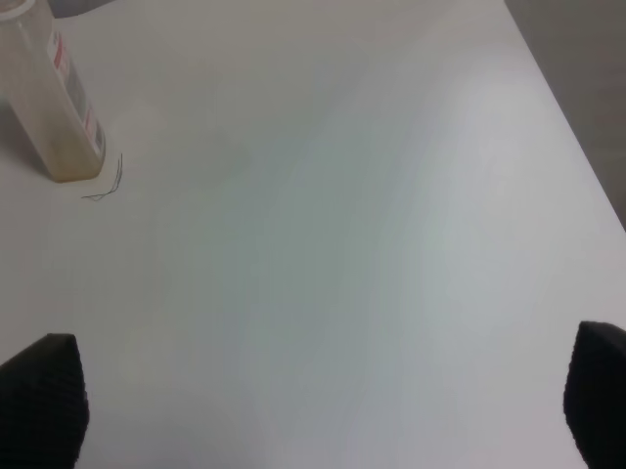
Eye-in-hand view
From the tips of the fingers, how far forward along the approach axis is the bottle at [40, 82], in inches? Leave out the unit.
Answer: 12.2
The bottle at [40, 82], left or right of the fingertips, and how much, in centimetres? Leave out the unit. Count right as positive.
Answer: -18.5
